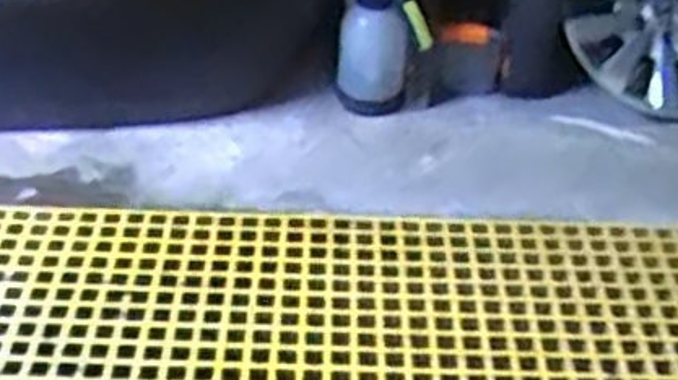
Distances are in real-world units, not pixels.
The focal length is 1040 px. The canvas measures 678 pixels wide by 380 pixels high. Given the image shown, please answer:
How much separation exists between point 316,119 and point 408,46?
223mm

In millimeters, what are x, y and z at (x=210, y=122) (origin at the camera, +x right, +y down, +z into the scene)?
(-240, -126, 1940)

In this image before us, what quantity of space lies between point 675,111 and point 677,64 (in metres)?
0.092

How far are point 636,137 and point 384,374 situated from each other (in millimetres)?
1698

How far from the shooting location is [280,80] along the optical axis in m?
2.018

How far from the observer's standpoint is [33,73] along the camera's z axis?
205.4 centimetres

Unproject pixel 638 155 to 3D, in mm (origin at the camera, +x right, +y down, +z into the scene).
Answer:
(542, -64, 1902)

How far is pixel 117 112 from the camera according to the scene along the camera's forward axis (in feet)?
6.819

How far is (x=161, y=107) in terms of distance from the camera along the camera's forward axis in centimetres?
207.6

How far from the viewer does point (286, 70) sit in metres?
2.005

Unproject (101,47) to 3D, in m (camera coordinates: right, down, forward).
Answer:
(-0.471, -0.282, 2.052)

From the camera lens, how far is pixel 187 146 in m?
1.951

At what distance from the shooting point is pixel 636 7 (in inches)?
79.24

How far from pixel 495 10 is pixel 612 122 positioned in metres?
0.307

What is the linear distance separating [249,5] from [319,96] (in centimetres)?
22.0

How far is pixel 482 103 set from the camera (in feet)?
6.475

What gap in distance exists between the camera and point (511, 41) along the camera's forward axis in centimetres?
196.4

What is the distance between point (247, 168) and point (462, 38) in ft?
1.520
